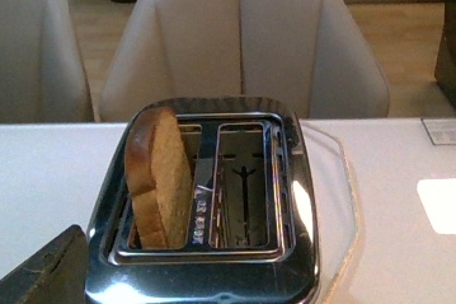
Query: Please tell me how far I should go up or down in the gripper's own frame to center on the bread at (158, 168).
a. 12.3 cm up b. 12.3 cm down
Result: b. 12.3 cm down
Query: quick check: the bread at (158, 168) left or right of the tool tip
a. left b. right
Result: a. left
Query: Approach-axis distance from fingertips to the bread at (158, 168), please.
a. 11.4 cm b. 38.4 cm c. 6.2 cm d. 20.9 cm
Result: d. 20.9 cm
